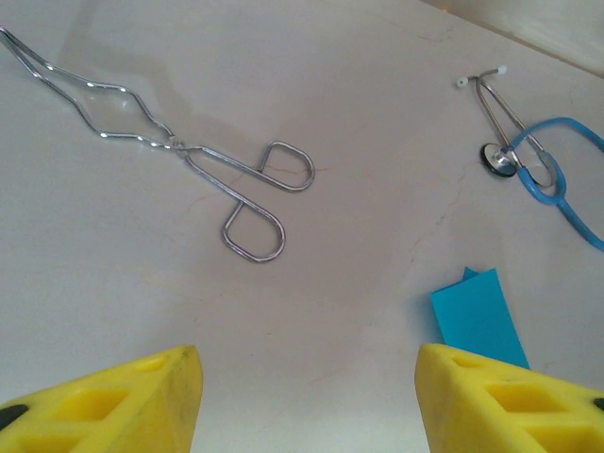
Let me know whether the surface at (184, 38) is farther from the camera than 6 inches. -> yep
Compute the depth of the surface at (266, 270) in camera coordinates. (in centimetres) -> 27.4 centimetres
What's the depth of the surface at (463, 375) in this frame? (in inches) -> 2.9 inches
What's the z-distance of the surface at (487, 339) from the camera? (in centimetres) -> 31.2 centimetres
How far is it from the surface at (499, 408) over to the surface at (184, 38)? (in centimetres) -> 34.5 centimetres
